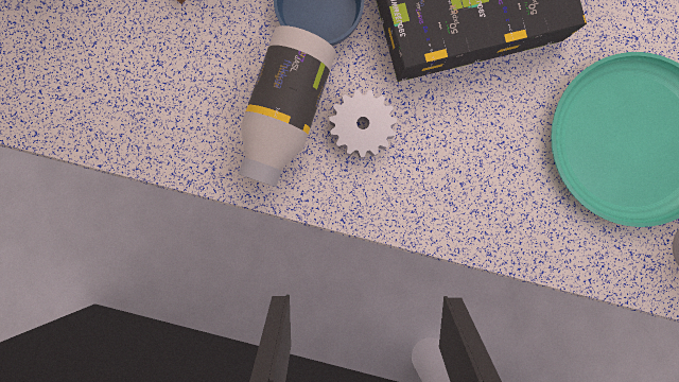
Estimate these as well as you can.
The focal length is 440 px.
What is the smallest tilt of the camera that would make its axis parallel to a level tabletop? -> 87 deg
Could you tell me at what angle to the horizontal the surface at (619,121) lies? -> 0 deg
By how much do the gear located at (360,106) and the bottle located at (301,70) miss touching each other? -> 0.5 in
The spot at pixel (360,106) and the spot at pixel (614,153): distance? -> 8.3 in
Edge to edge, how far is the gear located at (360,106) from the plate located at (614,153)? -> 4.9 in
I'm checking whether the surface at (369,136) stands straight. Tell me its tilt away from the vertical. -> 90 deg
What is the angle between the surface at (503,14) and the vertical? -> 90 deg
